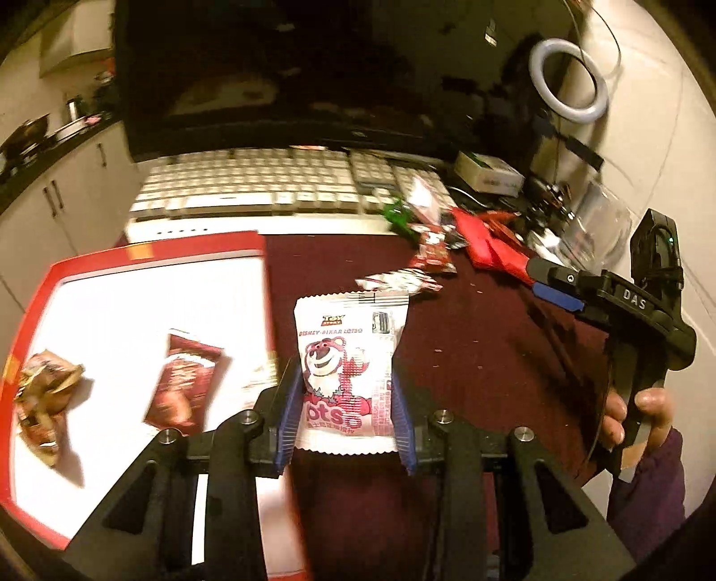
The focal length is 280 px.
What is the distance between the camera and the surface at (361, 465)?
14.5 cm
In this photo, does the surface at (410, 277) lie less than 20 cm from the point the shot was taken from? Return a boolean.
False
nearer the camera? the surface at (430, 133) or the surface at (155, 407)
The surface at (155, 407)
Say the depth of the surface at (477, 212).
38.9 cm
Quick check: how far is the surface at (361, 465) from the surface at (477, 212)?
39.2 cm
